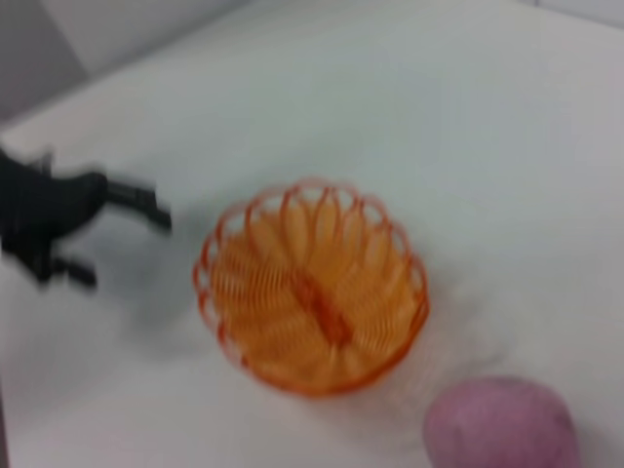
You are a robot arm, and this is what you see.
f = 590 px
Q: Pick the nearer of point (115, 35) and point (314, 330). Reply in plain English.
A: That would be point (314, 330).
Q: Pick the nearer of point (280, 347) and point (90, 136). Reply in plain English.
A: That would be point (280, 347).
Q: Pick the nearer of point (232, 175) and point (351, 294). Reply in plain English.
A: That would be point (351, 294).
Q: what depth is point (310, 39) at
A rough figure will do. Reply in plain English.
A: Close to 69 centimetres.
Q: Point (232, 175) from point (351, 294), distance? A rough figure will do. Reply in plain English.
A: Around 21 centimetres.
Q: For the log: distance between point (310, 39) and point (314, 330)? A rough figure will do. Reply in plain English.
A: Around 44 centimetres, point to point.
